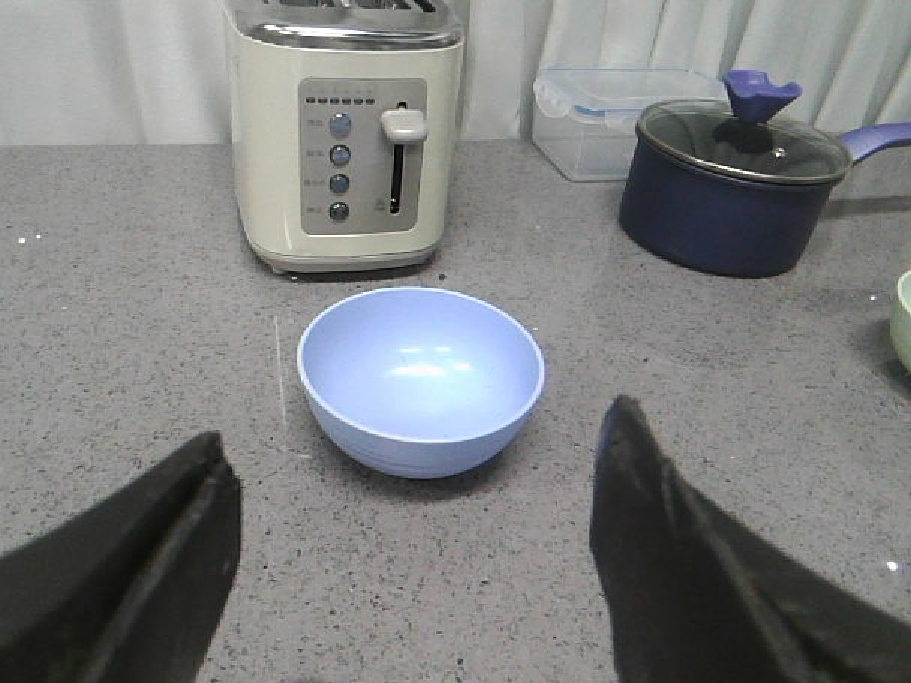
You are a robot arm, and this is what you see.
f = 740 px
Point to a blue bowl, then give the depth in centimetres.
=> (421,381), 45 cm
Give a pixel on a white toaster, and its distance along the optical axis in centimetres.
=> (346,135), 48 cm
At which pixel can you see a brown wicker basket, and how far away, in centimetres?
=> brown wicker basket not found
